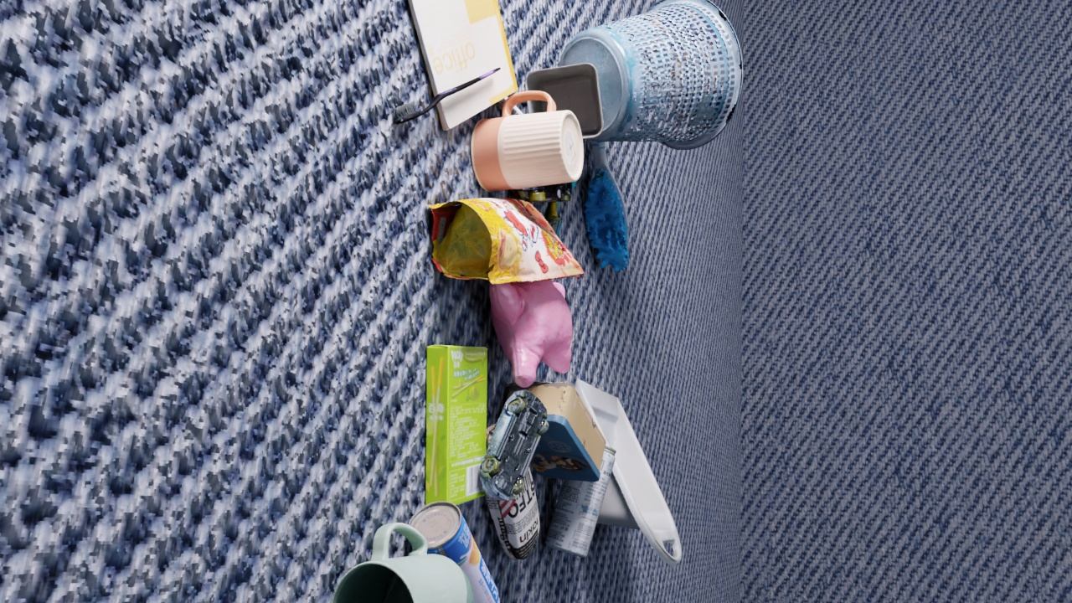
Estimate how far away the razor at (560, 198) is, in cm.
107.5
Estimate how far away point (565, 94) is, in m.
0.95
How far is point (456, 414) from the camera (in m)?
0.76
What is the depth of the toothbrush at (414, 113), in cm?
77.1
